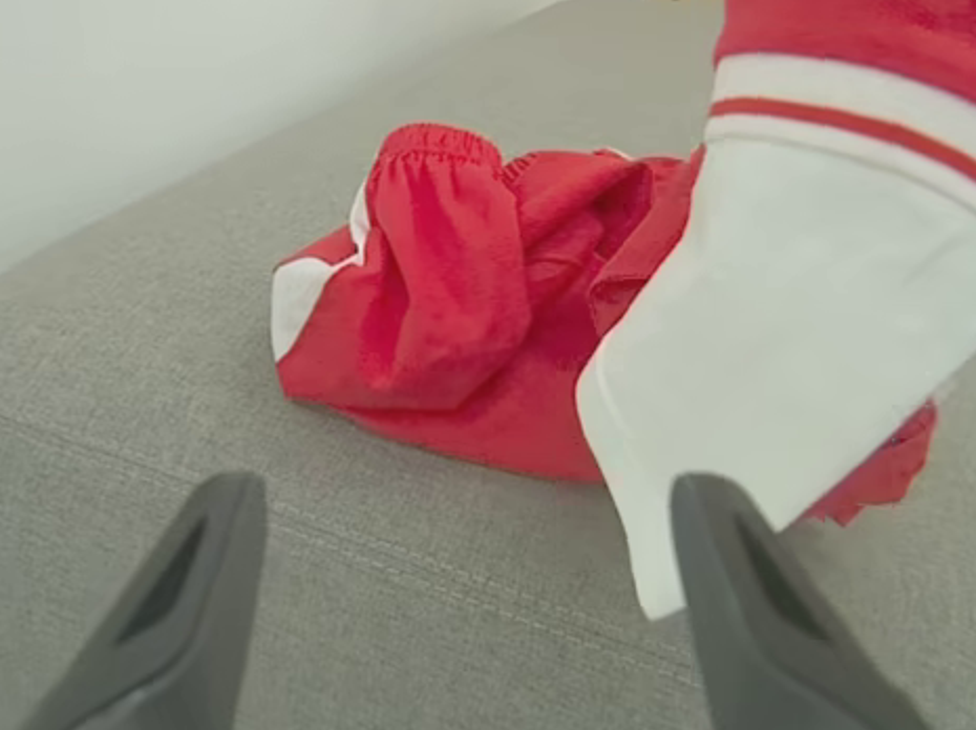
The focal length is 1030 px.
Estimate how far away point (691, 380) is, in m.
0.23
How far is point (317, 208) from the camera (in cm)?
54.9
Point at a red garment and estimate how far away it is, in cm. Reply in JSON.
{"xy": [448, 307], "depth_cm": 36.1}
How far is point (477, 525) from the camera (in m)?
0.37
